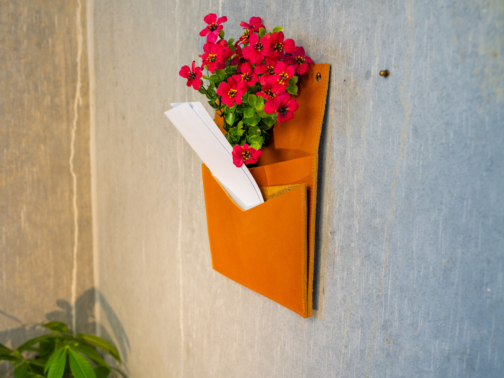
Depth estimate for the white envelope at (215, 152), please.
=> Around 557 mm.
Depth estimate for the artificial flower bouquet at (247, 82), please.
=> Around 483 mm.
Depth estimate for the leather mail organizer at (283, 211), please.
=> Around 508 mm.
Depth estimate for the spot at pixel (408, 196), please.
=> Around 428 mm.
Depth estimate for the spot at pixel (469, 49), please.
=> Around 385 mm.
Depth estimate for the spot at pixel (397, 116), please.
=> Around 431 mm.
